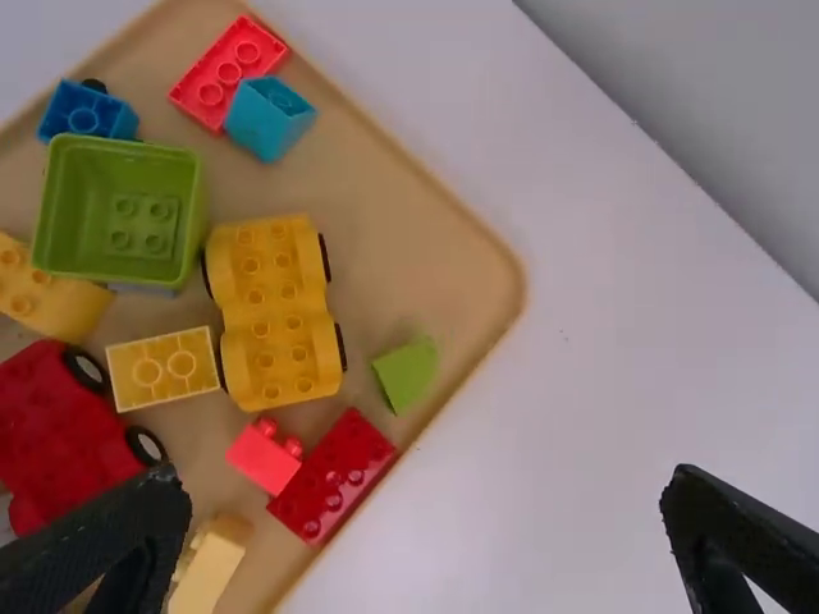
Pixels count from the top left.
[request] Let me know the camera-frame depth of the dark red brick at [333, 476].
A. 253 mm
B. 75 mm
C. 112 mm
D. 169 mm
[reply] A.
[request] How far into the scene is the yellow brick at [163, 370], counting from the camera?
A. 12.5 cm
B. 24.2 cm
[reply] B.
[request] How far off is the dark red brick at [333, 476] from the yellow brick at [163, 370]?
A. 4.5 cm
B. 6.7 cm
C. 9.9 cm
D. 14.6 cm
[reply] C.
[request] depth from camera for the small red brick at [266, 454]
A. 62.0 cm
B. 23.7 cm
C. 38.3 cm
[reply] B.
